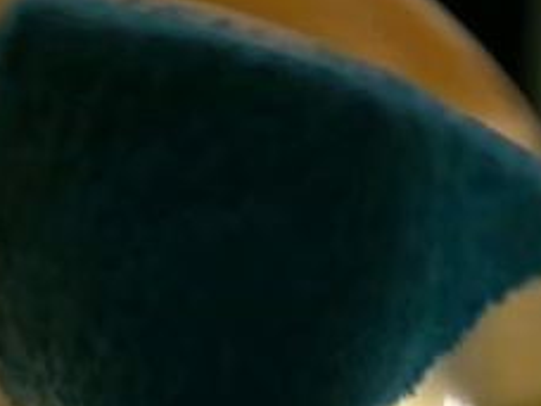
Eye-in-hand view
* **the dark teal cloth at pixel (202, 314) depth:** 84 mm.
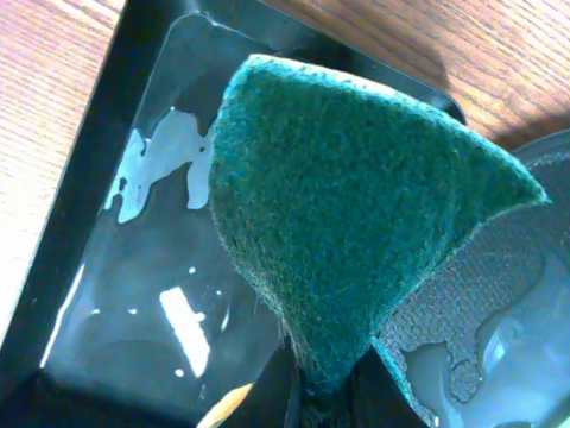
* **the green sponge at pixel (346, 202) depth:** 66 mm.
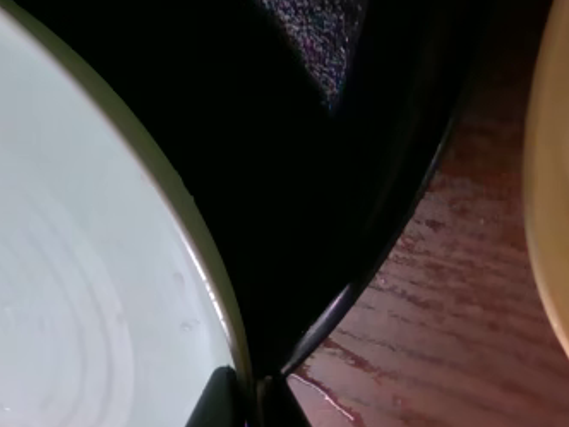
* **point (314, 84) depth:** 102 mm.
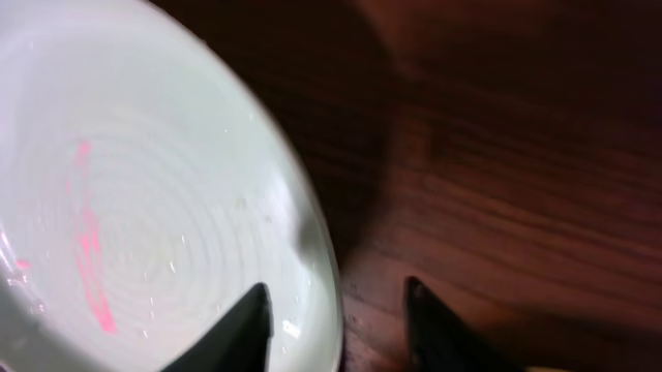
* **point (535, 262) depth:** 135 mm.
